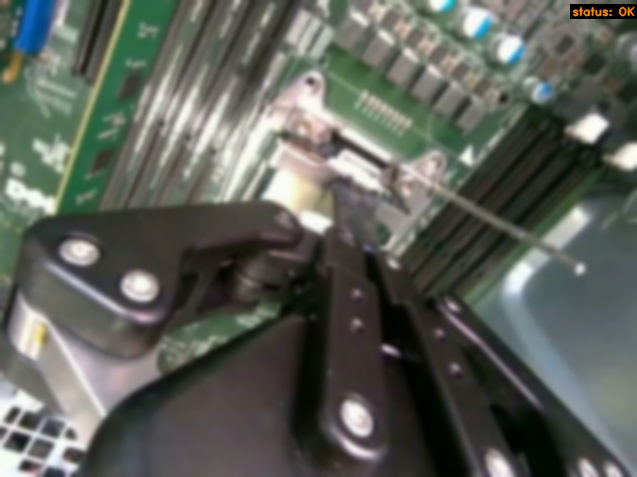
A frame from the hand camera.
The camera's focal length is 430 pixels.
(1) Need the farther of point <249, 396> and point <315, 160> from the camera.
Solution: point <315, 160>
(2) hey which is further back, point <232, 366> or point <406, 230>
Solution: point <406, 230>
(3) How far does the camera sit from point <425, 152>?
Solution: 0.163 metres
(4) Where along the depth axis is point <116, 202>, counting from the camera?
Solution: 0.167 metres
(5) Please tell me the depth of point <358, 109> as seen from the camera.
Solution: 0.154 metres
